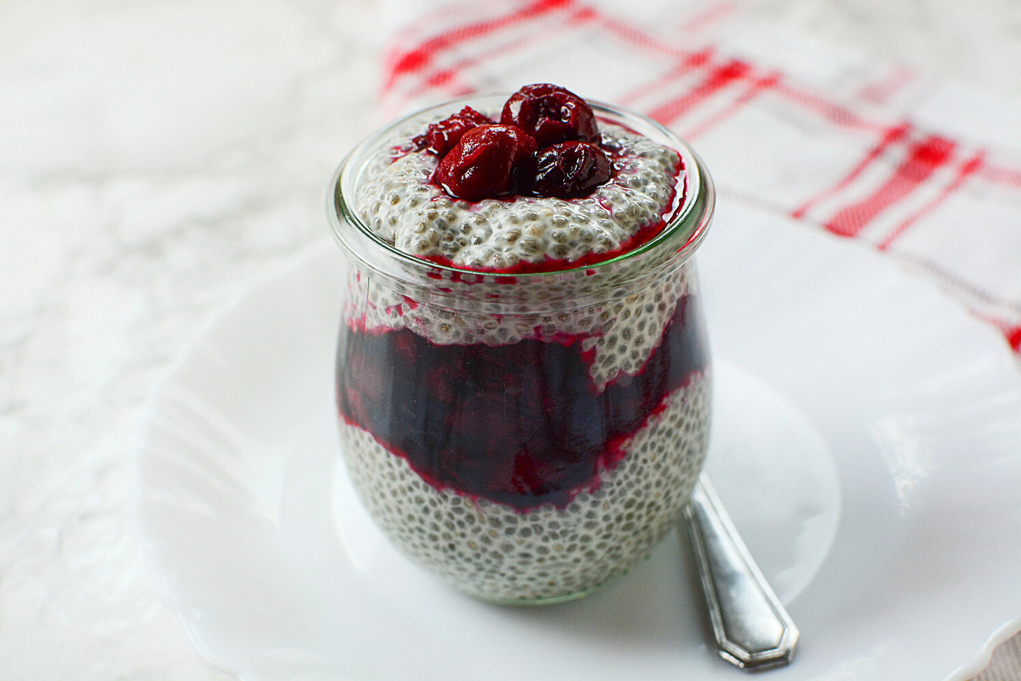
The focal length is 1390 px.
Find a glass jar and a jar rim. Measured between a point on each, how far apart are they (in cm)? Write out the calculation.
Glass jar: at (524, 397), depth ~ 23.9 cm
Jar rim: at (673, 230), depth ~ 23.7 cm
Gap across the image ~ 3.8 cm
Depth gap = 23.9 - 23.7 = 0.2 cm
Distance = sqrt(gap across the image**2 + depth gap**2) = sqrt(3.8**2 + 0.2**2) = 3.8 cm
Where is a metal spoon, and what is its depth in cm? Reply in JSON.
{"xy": [736, 588], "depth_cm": 27.0}
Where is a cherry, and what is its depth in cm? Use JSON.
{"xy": [485, 162], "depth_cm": 23.6}
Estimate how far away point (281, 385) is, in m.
0.328
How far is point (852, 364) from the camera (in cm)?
32.7
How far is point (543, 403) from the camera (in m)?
0.240
